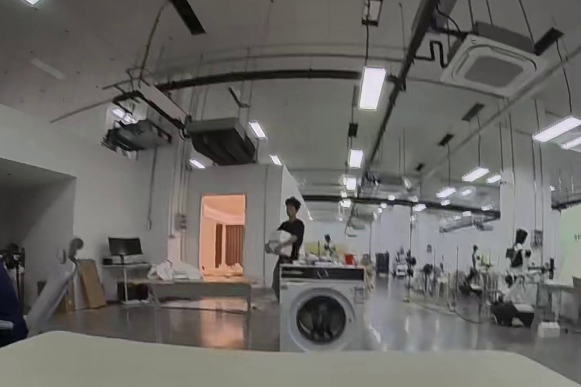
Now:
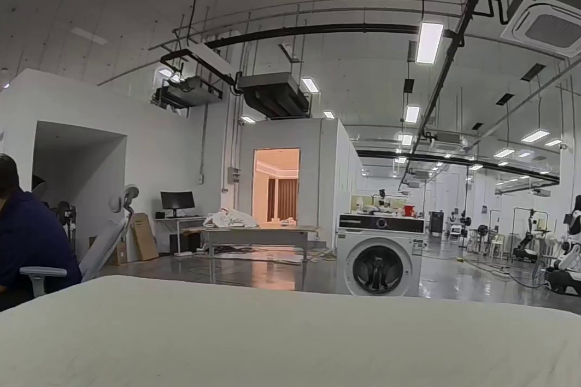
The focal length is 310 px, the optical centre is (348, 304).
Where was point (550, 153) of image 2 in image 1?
[491, 189]
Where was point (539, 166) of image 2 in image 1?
[481, 203]
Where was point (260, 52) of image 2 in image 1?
[210, 96]
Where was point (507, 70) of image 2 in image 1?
[448, 111]
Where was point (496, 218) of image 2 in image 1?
[440, 256]
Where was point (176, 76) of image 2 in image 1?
[128, 117]
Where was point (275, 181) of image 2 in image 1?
[222, 226]
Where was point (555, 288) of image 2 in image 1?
[501, 321]
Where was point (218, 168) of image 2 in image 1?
[165, 214]
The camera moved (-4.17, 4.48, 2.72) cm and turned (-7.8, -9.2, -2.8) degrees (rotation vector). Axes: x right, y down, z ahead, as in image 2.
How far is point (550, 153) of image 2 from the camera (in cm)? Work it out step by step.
Same point in image 1: (491, 189)
Lens distortion: too large to triangulate
Depth by eye ~ 671.5 cm
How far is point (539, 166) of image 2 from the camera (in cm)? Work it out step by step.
Same point in image 1: (481, 203)
Lens distortion: too large to triangulate
Depth by eye ~ 693.6 cm
